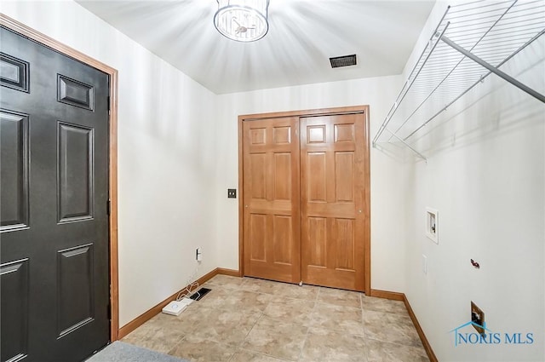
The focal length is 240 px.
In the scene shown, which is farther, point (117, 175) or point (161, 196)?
point (161, 196)

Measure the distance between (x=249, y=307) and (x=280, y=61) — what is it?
254 cm

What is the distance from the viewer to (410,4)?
5.29ft

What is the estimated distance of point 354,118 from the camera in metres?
2.83

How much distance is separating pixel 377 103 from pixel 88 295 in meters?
3.25

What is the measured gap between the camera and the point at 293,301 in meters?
2.61

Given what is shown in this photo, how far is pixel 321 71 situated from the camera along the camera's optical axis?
2613 millimetres

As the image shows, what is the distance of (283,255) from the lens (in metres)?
3.10

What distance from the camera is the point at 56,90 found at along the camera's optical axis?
1560 mm

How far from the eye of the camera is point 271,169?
3139 millimetres

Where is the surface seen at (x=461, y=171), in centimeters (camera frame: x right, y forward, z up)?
(104, 131, 5)

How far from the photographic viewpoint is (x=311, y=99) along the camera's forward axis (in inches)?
117

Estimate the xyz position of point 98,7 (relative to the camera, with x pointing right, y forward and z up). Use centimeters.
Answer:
(-123, 169, 123)

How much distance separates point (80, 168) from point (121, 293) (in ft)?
3.49

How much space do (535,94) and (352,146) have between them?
2264mm

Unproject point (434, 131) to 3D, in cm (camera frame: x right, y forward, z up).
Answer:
(115, 169, 35)

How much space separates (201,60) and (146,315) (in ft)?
8.22

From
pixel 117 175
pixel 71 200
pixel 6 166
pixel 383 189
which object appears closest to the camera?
pixel 6 166

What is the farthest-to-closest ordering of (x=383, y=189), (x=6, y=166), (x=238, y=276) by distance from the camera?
(x=238, y=276), (x=383, y=189), (x=6, y=166)

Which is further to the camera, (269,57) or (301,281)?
(301,281)

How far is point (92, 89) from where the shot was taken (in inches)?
70.0

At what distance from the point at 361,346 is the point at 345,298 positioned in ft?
2.52

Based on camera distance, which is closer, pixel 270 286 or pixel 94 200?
pixel 94 200
